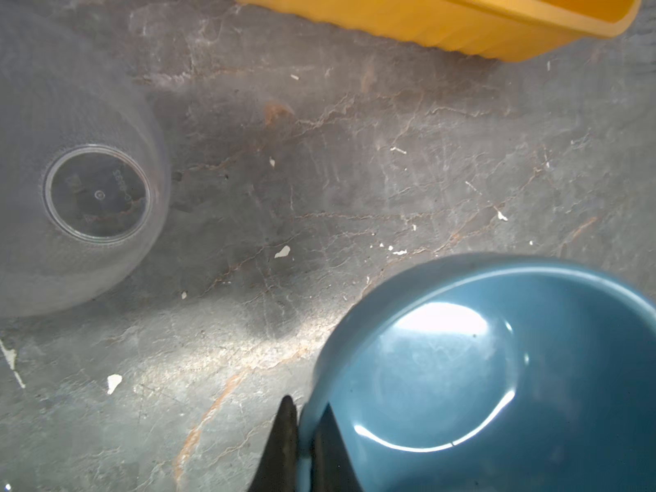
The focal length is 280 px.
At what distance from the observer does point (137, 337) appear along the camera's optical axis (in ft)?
0.471

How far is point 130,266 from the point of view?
0.460 feet

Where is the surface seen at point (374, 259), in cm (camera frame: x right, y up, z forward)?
(3.4, -1.0, 21.4)

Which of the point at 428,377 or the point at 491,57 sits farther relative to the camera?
the point at 491,57

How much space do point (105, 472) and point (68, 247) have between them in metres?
0.118

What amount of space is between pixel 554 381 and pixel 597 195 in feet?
1.142

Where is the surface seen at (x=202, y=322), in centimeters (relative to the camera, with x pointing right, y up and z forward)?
(-7.6, -4.3, 15.9)

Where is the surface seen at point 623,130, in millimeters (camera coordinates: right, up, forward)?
(359, 133, 373)

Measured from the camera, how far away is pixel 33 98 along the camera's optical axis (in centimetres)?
11.8

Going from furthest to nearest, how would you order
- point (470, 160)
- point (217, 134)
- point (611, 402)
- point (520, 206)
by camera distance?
point (520, 206), point (470, 160), point (217, 134), point (611, 402)

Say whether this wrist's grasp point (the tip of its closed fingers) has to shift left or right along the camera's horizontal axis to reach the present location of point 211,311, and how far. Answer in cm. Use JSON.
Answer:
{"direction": "left", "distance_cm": 6.3}

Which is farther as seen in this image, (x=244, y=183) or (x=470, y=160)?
(x=470, y=160)

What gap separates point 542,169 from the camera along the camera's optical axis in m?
0.303

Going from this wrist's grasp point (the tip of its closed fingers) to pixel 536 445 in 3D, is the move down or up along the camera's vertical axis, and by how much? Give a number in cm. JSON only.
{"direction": "down", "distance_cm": 2.4}

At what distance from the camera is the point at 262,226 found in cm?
17.2

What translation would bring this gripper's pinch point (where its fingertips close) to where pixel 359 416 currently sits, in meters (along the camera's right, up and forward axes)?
(0.022, -0.015, 0.024)

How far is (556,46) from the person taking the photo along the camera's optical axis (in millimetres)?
215

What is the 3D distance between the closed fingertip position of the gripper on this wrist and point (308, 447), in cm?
2.1

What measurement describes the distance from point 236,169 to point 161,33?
0.074m

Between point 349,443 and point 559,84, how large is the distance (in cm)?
37.5

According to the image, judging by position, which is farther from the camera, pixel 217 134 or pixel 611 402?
pixel 217 134

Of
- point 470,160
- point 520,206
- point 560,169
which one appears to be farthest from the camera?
point 560,169

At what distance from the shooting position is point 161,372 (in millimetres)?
151

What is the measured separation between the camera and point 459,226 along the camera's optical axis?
10.00 inches

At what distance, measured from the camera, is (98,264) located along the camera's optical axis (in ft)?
0.437

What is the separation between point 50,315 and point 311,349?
0.488 feet

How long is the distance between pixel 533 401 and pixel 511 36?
8.04 inches
